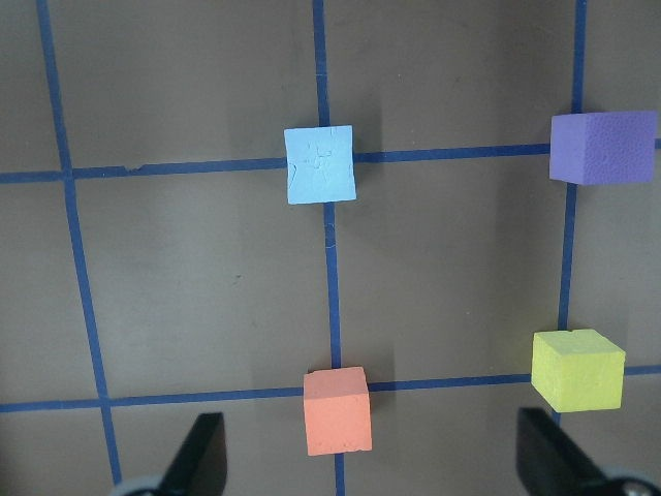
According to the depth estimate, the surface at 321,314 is 19.2 in from the camera.
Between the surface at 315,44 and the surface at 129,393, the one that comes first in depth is the surface at 315,44.
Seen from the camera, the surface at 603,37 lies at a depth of 17.2 in.
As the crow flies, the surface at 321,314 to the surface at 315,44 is 10.1 in.
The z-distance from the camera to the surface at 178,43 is 16.8 in.
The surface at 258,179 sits 17.9 in from the camera.
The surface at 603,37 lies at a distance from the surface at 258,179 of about 13.6 in.
